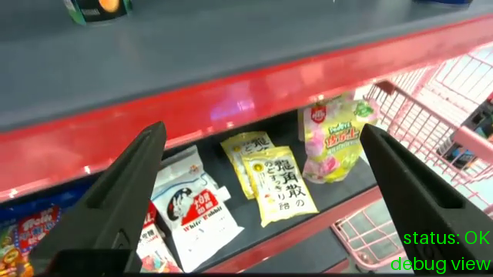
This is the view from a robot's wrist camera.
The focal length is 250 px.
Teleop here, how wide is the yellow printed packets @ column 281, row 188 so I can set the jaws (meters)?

About 0.123 m, judging by the image.

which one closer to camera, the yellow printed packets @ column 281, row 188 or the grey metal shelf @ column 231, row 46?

The grey metal shelf is closer to the camera.

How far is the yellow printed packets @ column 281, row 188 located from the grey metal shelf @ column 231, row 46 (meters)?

Estimated: 0.413 m.

